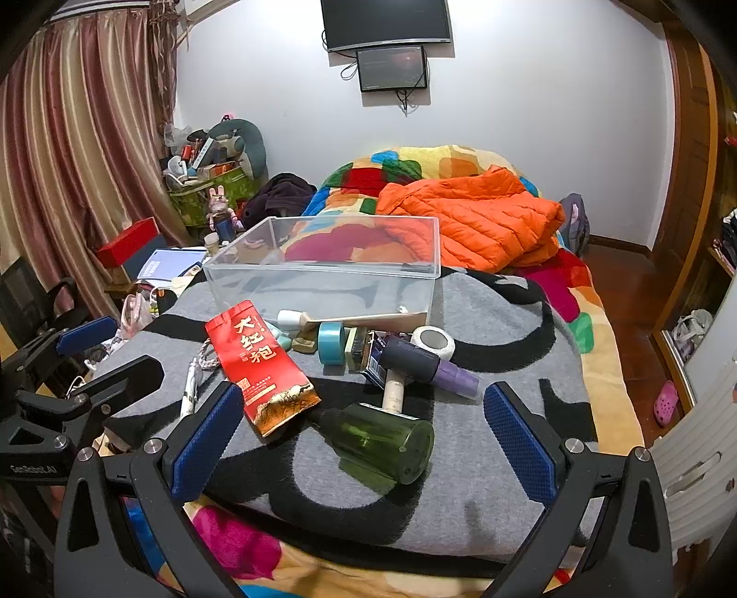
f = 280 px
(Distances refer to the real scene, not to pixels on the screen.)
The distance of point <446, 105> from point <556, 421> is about 178cm.
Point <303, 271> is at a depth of 27cm.
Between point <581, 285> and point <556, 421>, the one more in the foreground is point <556, 421>.
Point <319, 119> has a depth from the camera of 157cm.
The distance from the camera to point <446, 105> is 135cm.
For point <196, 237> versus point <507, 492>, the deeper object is point <196, 237>.
